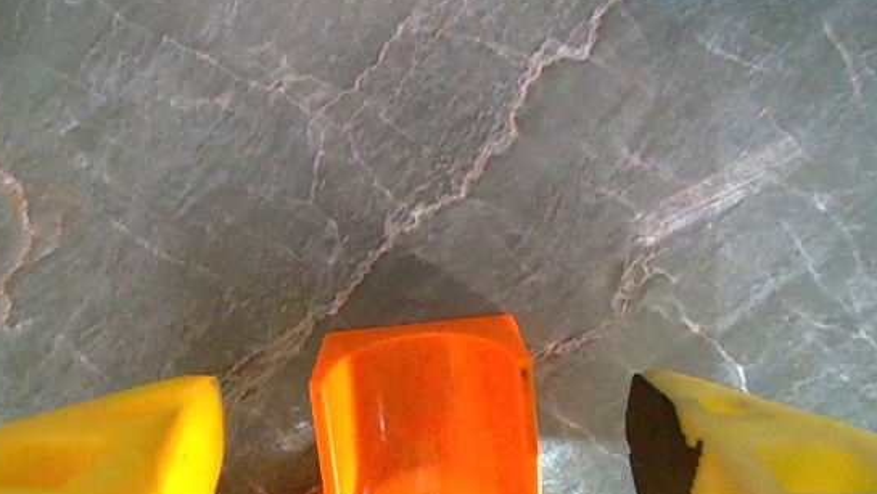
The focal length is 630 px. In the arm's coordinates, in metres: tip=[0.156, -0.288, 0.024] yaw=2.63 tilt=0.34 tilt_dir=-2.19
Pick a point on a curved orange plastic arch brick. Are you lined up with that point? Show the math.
Curved orange plastic arch brick: pixel (422, 428)
Spot straight below the gripper: (414, 384)
Gap right in the picture: about 0.002 m
Gap up in the picture: about -0.008 m
Picture right, in the arm's axes = (cos(yaw), sin(yaw)) = (cos(2.63), sin(2.63)) = (-0.872, 0.490)
Picture up, in the arm's axes = (-sin(yaw), cos(yaw)) = (-0.490, -0.872)
Move = gap right * picture right + gap up * picture up = 0.002 * (-0.872, 0.490) + (-0.008) * (-0.490, -0.872) = (0.002, 0.008) m
New position = tip + move = (0.156, -0.288) + (0.002, 0.008) = (0.158, -0.280) m
Distance to move = sqrt(0.002^2 + 0.008^2) = 0.008 m
Lined up (within 0.02 m)? 0.008 < 0.02, so yes
